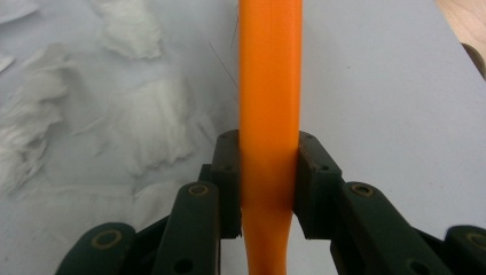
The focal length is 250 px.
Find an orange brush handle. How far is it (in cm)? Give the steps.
Location: (269, 86)
Edge pixels: (238, 137), (298, 137)
Span in pixels = 298 − 238 = 60 px
True span ≈ 2.1 cm
Distance from the camera = focal length × true span / span in pixels = 250 × 2.1 / 60 = 8.8 cm
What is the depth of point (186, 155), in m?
0.146
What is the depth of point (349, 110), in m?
0.174
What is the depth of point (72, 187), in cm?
13.7
